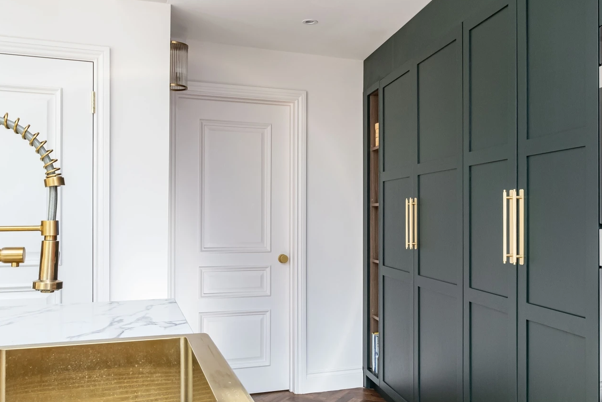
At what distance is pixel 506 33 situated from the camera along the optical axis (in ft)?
7.19

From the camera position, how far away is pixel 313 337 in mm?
3880

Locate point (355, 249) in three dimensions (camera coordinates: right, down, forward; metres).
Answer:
(0.39, 0.35, 3.97)

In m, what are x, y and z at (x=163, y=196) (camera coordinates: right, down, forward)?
(-0.71, -0.02, 2.96)

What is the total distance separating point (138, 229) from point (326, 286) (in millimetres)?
1469

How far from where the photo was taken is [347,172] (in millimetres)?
3952

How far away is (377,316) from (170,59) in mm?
2092

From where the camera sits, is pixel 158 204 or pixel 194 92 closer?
pixel 158 204

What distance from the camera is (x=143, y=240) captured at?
2.93 metres

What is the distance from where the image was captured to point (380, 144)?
358 cm

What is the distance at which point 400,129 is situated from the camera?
3.30 meters

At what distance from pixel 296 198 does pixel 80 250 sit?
1.49 meters

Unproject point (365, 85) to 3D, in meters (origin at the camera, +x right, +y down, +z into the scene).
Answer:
(0.46, -0.81, 3.95)

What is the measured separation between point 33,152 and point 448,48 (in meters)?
2.05

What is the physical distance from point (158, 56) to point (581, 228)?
222 cm

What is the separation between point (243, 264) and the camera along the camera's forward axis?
3.85 meters

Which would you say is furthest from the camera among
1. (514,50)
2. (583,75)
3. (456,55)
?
(456,55)

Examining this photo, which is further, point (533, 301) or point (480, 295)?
point (480, 295)

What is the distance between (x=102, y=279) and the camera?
2862 mm

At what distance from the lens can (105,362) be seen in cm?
134

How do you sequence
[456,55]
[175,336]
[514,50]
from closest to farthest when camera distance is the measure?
[175,336]
[514,50]
[456,55]

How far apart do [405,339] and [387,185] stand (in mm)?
958
